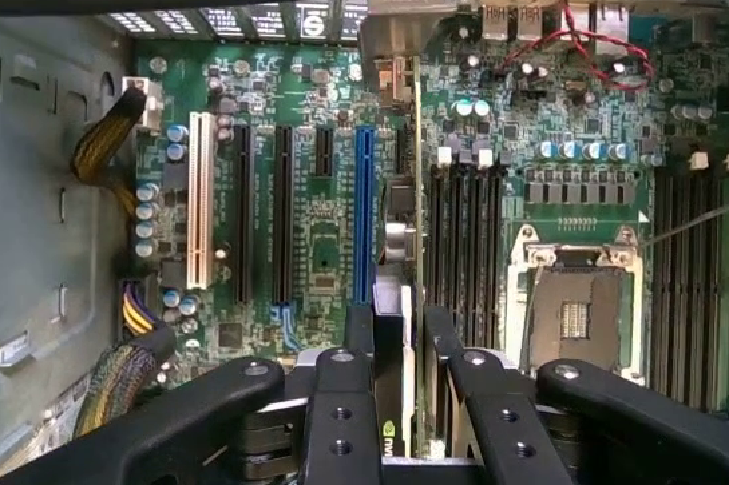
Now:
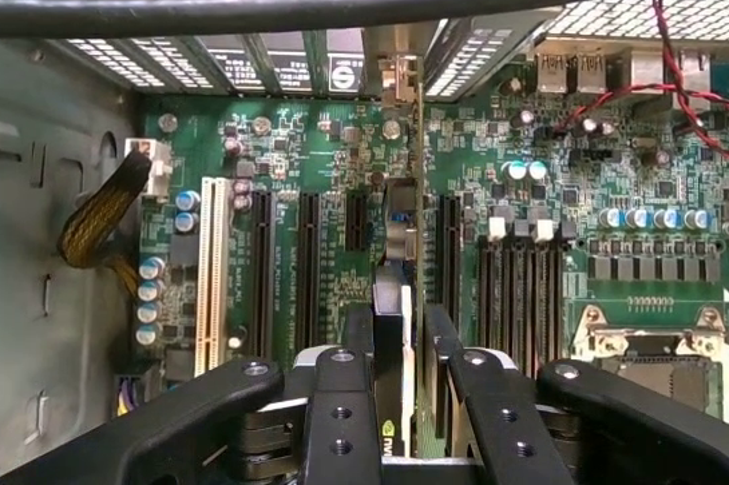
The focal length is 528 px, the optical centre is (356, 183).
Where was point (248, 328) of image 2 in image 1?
[232, 244]
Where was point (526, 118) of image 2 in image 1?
[472, 62]
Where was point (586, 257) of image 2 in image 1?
[523, 183]
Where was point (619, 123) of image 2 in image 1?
[555, 68]
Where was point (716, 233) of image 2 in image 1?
[635, 163]
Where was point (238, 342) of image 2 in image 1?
[223, 254]
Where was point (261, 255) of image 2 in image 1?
[242, 180]
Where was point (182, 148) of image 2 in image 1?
[171, 88]
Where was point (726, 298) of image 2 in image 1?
[641, 219]
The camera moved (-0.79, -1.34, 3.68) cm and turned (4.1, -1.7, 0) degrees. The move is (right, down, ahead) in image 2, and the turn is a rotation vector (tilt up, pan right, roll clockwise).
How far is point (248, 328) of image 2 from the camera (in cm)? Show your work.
Same point in image 1: (232, 244)
Lens distortion: small
With the camera's turn undone = (232, 244) rotated by (-4.1, 1.7, 0) degrees = (247, 282)
Disparity in y = 282 - 328 = -46 px
Pixels from centre = 282 - 183 = 99 px
Depth = (focal length * move down - pixels from centre * move ahead) / disparity = (528 * (-1.34) - 99 * 3.68) / (-46) = (-707.52 - 364.32) / (-46) = -1071.84 / (-46) = 23.3 cm
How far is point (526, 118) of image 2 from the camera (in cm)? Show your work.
Same point in image 1: (472, 62)
Lens distortion: small
With the camera's turn undone = (472, 62) rotated by (-4.1, 1.7, 0) degrees = (487, 100)
Disparity in x = 487 - 526 = -39 px
Pixels from centre = 487 - 356 = 131 px
Depth = (focal length * move right - pixels from centre * move ahead) / disparity = (528 * (-0.79) - 131 * 3.68) / (-39) = (-417.12 - 482.08) / (-39) = -899.2 / (-39) = 23.1 cm
